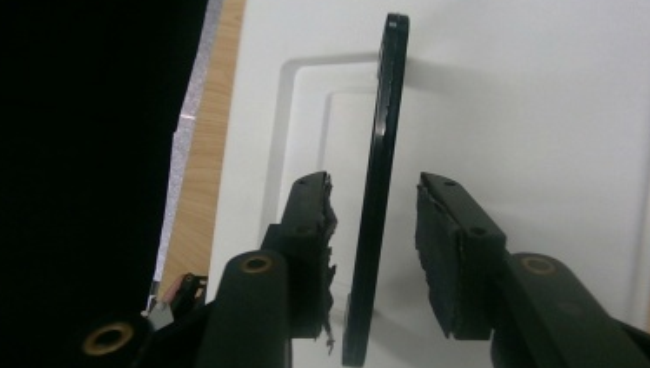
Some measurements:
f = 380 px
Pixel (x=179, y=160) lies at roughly 116.4 centimeters from the camera.
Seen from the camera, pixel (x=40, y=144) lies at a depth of 89.8 centimeters.
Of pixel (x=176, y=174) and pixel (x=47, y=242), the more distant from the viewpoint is pixel (x=176, y=174).
